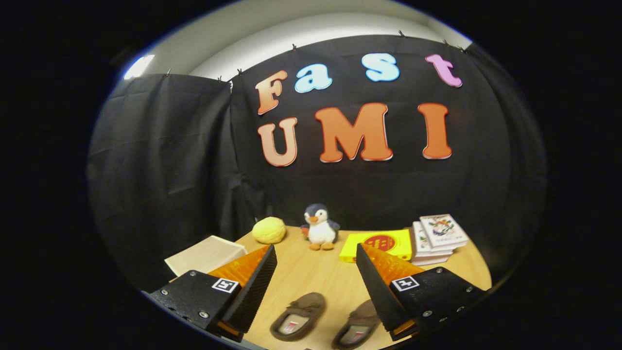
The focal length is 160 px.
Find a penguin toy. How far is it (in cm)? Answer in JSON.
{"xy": [319, 227], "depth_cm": 65.2}
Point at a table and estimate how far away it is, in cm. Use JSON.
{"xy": [316, 272], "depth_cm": 49.4}
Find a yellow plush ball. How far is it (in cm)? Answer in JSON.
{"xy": [268, 230], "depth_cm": 74.4}
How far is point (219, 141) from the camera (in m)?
1.177
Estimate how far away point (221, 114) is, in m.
1.118
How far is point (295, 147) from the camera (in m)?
0.972
